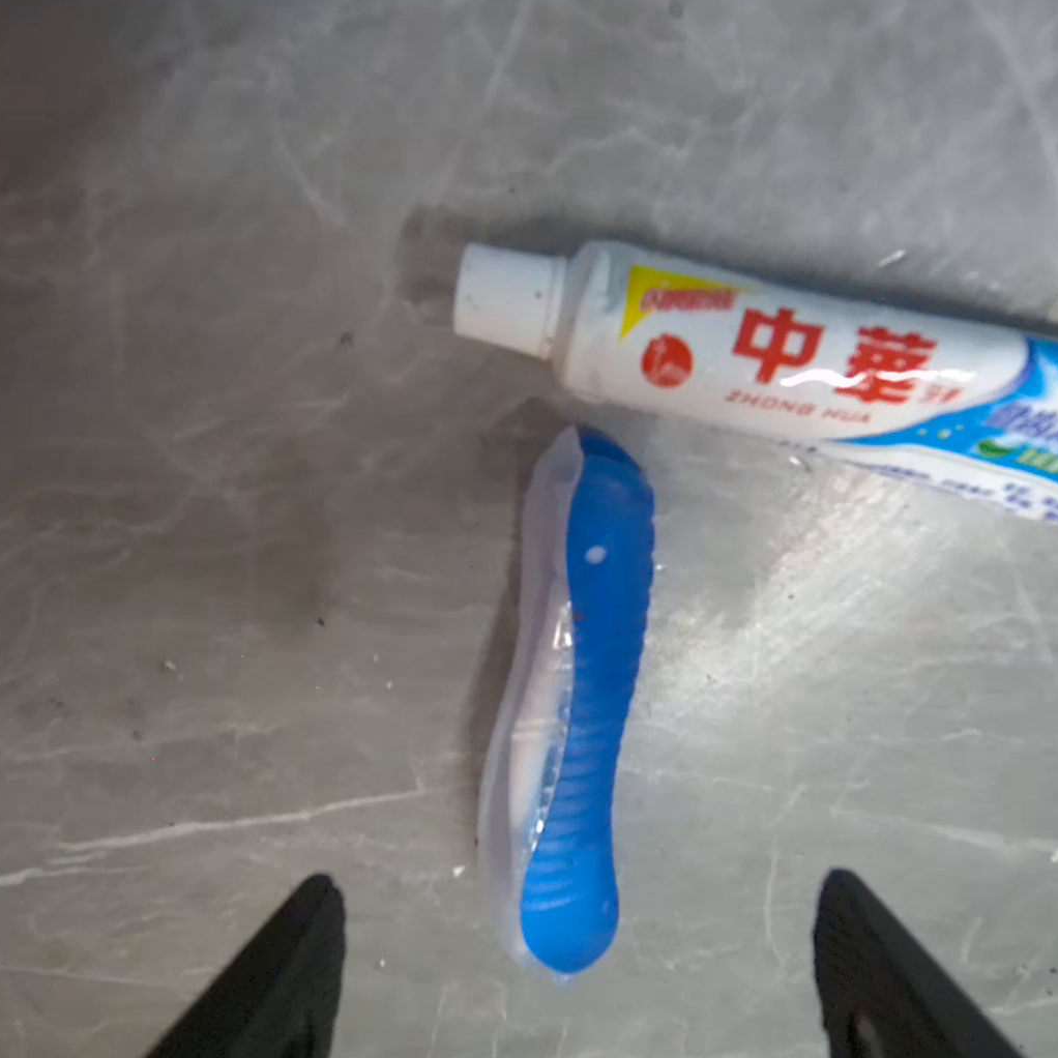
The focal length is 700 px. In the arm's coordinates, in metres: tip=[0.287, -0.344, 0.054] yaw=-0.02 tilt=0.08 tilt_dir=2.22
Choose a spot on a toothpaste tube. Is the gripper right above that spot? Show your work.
Toothpaste tube: pixel (1044, 427)
Going straight down, the gripper lands at: (591, 776)
Error right in the image ≈ 0.061 m
Error up in the image ≈ 0.057 m
Image right, in the arm's axes = (cos(yaw), sin(yaw)) = (cos(-0.02), sin(-0.02)) = (1.000, -0.020)
Image up, in the arm's axes = (-sin(yaw), cos(yaw)) = (0.020, 1.000)
Move = error right · image right + error up · image up = 0.061 · (1.000, -0.020) + 0.057 · (0.020, 1.000) = (0.062, 0.056) m
Goal = tip + move = (0.287, -0.344) + (0.062, 0.056) = (0.349, -0.288) m
Distance to move = √(0.062² + 0.056²) = 0.084 m
Lined up (within 0.02 m)? 0.084 ≥ 0.02, so no
